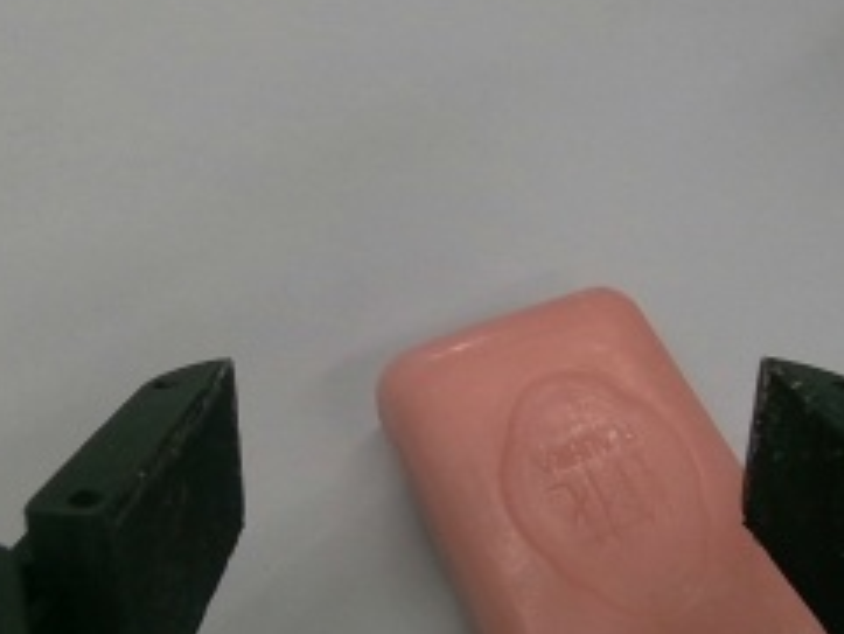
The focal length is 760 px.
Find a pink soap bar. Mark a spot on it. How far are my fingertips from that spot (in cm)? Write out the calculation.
Where the fingertips would meet: at (478, 415), depth ≈ 11.4 cm
Pink soap bar: at (600, 537), depth ≈ 12.0 cm
Ahead = object depth - fingertip depth = 12.0 - 11.4 = 0.6 cm
Right of the fingertips ≈ 2.0 cm
Down from the fingertips ≈ 2.0 cm
Total distance = √(ahead² + right² + down²) = √(0.6² + 2.0² + 2.0²) = 2.9 cm
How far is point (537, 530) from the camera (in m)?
0.12
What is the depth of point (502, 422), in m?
0.13
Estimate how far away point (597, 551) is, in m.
0.12
